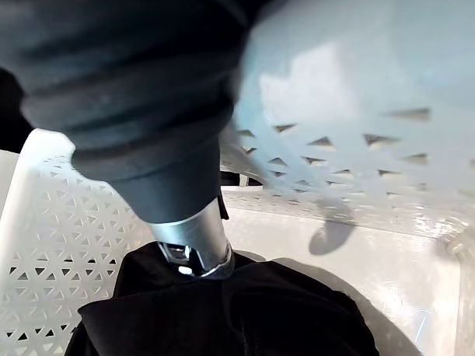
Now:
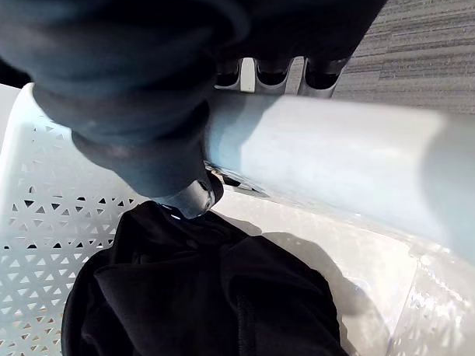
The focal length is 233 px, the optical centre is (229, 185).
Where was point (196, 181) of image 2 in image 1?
on the gripper
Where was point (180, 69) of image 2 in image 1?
on the gripper
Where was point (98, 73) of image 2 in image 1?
on the gripper
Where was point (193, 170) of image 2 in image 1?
on the gripper
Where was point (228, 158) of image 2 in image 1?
moved
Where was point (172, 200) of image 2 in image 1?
on the gripper
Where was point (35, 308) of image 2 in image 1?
out of view
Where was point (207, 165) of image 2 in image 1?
on the gripper
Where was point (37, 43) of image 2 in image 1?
on the gripper
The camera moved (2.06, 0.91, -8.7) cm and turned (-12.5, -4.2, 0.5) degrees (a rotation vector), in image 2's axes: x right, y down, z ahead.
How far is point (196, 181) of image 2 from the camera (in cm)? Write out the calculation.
In image 1: it moves with the camera, so can't triangulate
Depth ≈ 7.7 cm
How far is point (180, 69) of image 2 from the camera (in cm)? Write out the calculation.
In image 1: it moves with the camera, so can't triangulate
Depth ≈ 4.4 cm
